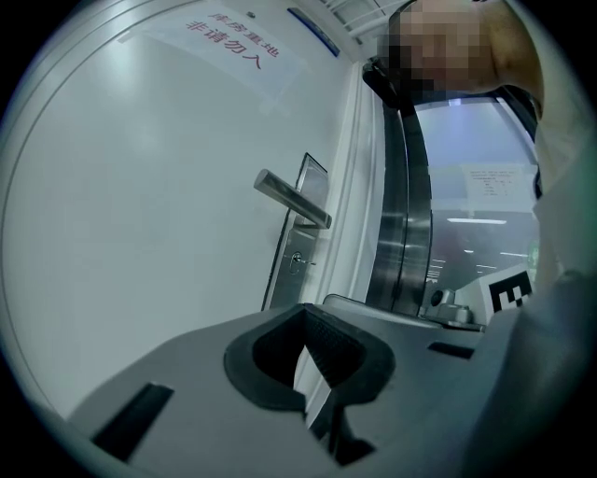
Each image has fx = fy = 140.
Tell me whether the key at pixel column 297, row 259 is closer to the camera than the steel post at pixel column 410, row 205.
Yes.
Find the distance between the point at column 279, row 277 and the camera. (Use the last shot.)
8.7 inches from the camera.
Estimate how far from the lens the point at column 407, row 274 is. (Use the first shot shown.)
Depth: 17.8 inches.
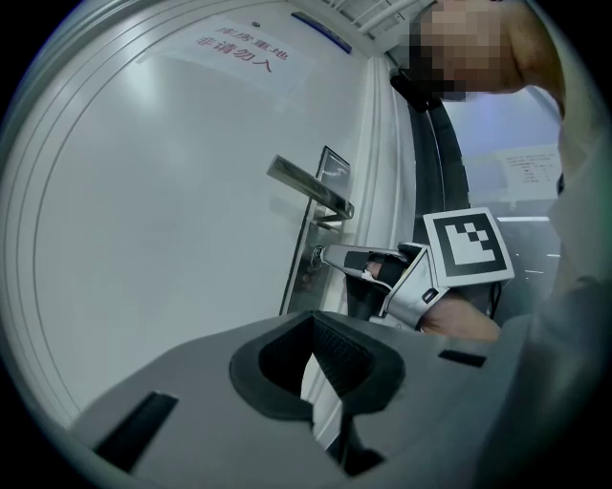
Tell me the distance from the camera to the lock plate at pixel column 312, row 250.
It's roughly 8.8 inches from the lens.
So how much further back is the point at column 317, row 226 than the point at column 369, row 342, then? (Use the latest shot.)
6.4 inches behind.
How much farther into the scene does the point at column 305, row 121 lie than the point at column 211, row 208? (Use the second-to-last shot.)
Approximately 3.4 inches.
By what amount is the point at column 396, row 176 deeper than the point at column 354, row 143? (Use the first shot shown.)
I'd say 7.9 inches.
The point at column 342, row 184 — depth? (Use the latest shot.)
The point at column 342, row 184 sits about 10.3 inches away.
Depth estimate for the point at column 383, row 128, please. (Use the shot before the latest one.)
Roughly 21.5 inches.
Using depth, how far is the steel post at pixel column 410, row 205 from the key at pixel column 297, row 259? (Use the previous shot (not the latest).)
approx 22.0 inches
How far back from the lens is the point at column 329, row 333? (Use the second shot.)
Roughly 3.2 inches.
